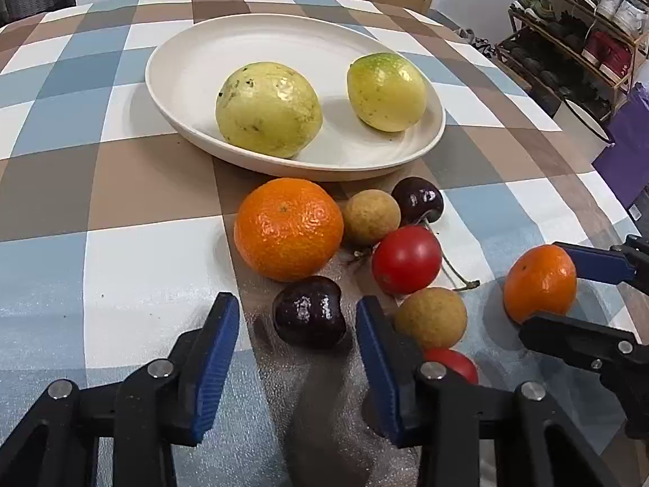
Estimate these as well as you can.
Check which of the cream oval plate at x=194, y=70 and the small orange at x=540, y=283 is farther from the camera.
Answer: the cream oval plate
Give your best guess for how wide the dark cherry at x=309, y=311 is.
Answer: about 24 mm
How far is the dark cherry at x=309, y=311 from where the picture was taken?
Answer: about 113 mm
